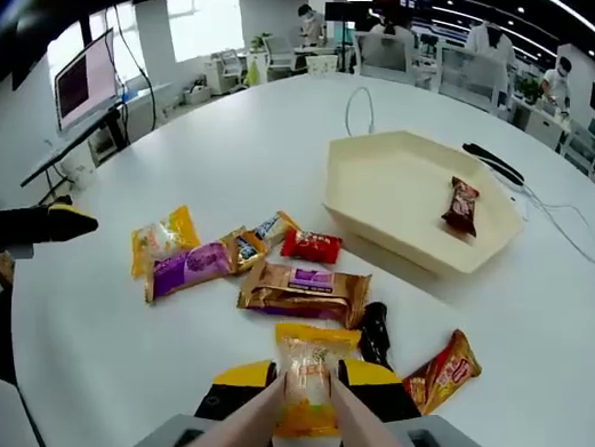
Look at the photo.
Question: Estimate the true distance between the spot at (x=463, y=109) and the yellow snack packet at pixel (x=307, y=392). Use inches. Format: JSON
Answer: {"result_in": 30.5}

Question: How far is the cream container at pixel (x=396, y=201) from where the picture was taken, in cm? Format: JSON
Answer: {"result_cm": 21.9}

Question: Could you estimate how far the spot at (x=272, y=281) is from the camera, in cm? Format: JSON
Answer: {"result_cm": 14.8}

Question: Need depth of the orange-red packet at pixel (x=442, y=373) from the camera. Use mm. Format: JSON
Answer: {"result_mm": 101}

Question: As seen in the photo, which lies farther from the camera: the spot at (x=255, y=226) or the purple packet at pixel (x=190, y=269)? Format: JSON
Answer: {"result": "spot at (x=255, y=226)"}

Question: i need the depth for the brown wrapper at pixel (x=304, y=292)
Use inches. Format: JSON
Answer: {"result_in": 5.5}

